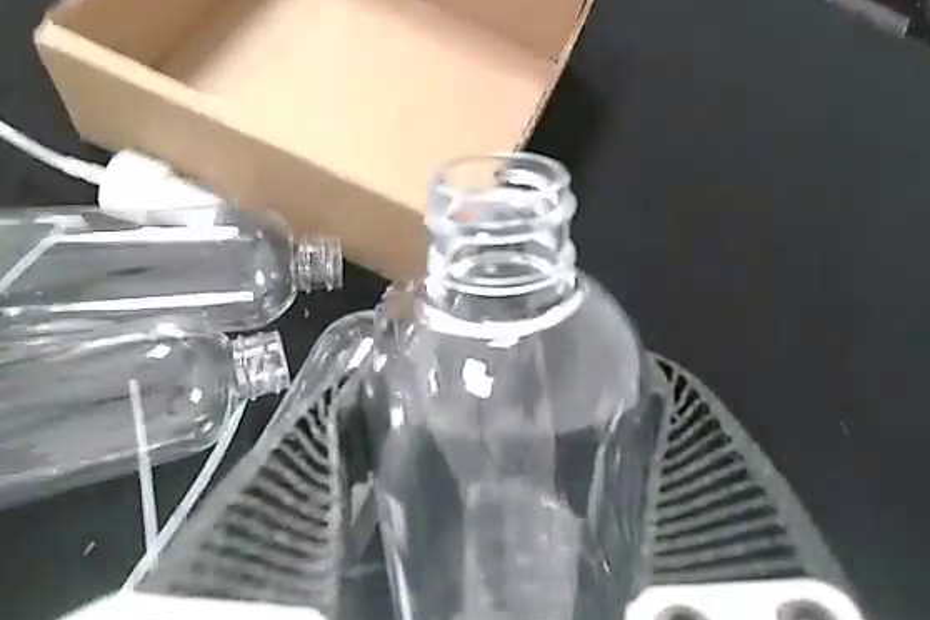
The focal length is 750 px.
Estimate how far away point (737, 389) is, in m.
0.282
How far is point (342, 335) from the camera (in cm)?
26.5
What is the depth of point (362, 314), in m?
0.270
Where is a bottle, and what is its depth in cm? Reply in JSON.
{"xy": [79, 265], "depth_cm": 23.8}
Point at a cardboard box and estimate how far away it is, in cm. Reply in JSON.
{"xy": [324, 32], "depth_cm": 32.9}
